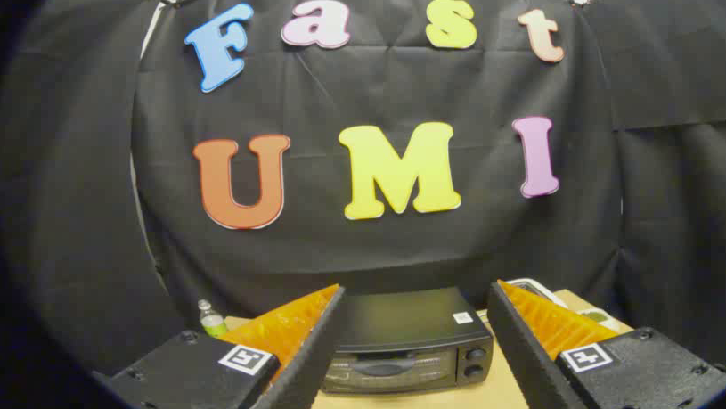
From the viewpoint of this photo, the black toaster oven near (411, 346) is 44 centimetres away.
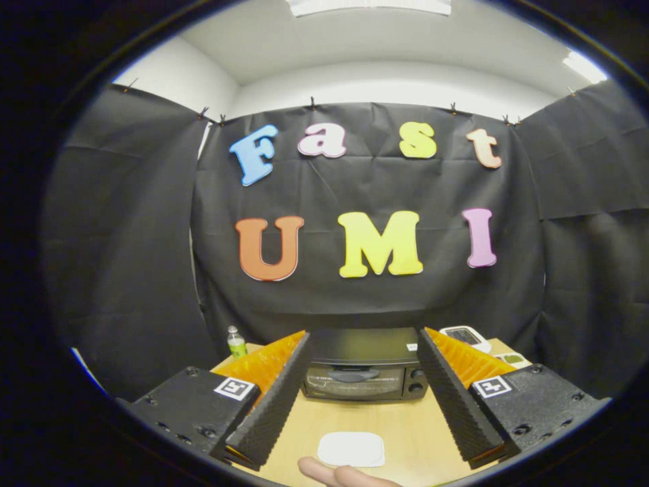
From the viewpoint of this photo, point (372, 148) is 97 centimetres away.
